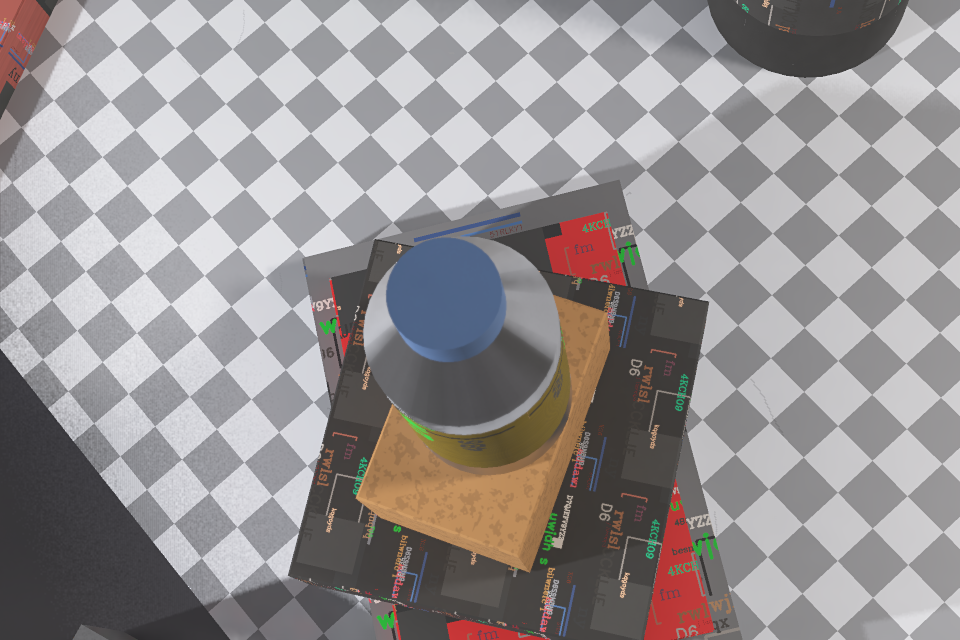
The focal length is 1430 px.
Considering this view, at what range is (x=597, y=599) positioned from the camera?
0.51 meters

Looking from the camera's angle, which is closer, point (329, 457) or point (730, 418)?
point (329, 457)

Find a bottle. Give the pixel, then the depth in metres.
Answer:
[471,353], 0.371 metres

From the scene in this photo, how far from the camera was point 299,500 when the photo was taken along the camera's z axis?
0.60 metres

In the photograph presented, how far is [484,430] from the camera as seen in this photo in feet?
1.32

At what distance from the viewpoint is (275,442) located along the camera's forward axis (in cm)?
60.7

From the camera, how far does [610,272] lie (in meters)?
0.58

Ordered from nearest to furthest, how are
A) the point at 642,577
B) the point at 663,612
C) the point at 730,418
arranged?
the point at 642,577, the point at 663,612, the point at 730,418

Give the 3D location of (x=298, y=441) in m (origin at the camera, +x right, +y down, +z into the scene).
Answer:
(-0.077, 0.051, 0.606)

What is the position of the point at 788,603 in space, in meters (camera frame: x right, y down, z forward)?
(0.122, 0.112, 0.567)

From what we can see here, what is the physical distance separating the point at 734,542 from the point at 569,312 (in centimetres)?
14.9

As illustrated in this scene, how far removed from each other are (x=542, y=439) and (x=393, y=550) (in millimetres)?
97

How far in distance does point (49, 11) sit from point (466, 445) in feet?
1.21

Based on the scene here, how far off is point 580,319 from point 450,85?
19.7 centimetres

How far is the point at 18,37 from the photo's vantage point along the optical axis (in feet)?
2.15

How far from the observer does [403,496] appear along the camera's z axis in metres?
0.47

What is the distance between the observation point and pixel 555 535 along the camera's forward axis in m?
0.51

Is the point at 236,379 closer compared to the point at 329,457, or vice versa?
the point at 329,457
